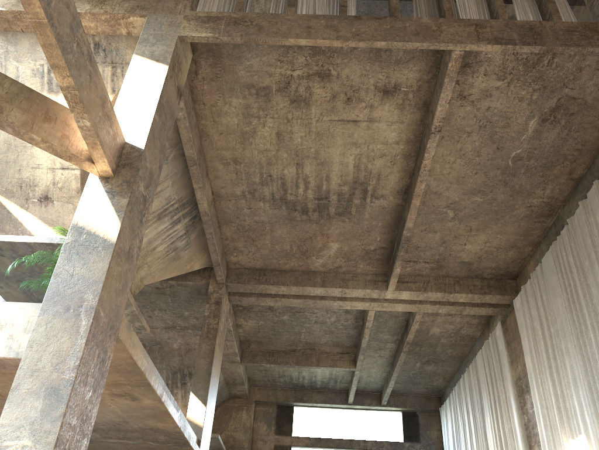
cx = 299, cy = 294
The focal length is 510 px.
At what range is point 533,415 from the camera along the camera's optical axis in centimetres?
1295

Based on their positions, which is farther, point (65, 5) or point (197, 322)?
point (197, 322)

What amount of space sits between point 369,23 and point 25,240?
22.1 ft

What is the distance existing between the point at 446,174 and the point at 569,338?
4371 millimetres

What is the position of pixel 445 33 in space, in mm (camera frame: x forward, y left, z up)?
(8191, -2326, 4160)

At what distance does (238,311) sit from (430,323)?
6.26 metres

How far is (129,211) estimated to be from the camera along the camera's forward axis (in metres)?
6.37

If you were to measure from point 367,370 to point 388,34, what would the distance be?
1412 cm

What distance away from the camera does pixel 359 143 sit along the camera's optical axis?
10.6 metres

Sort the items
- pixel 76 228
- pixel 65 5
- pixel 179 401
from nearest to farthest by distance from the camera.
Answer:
1. pixel 65 5
2. pixel 76 228
3. pixel 179 401

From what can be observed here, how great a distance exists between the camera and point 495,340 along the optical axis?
1537 cm

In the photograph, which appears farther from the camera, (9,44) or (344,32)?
(9,44)

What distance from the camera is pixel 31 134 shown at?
6015 mm

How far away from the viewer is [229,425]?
2159 centimetres

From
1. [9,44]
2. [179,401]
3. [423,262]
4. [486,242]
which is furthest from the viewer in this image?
[179,401]

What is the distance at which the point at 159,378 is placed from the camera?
881 centimetres

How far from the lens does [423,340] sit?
58.6 feet

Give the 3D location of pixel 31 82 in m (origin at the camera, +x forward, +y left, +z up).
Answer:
(8.95, 4.66, 3.69)

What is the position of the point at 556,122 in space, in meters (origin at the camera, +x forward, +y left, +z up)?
(9.88, -4.94, 3.30)

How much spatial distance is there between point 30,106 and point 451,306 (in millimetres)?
11793

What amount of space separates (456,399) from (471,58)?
1334cm

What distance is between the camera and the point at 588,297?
10.2 meters

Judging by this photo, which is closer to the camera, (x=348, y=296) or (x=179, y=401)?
(x=348, y=296)
